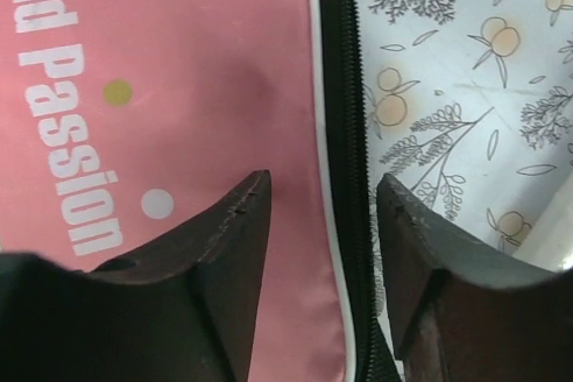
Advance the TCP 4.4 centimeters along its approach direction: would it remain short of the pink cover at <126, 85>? No
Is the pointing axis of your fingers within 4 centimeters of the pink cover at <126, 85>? No
